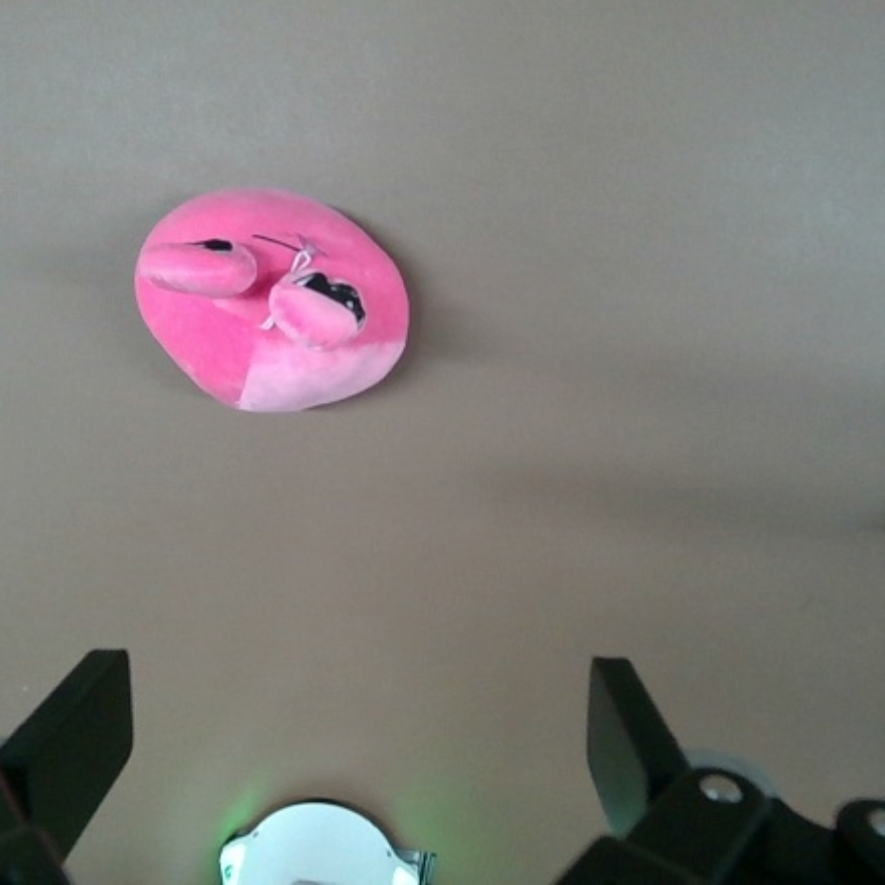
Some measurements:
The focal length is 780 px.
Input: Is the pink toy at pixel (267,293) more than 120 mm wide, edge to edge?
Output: yep
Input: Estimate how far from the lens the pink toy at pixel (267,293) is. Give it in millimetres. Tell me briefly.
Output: The camera is 458 mm from the pink toy at pixel (267,293).
